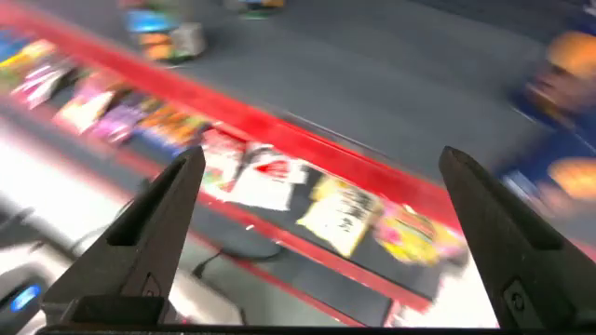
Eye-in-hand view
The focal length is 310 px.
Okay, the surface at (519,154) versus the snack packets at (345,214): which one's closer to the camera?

The surface at (519,154).

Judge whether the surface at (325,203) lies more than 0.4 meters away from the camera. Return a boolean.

True

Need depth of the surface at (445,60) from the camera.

Somewhere near 39.9 centimeters.

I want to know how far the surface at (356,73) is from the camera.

About 37.9 centimeters.

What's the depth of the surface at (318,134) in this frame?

I'd say 32.5 centimeters.

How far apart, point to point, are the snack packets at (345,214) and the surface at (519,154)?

About 45.8 centimeters.

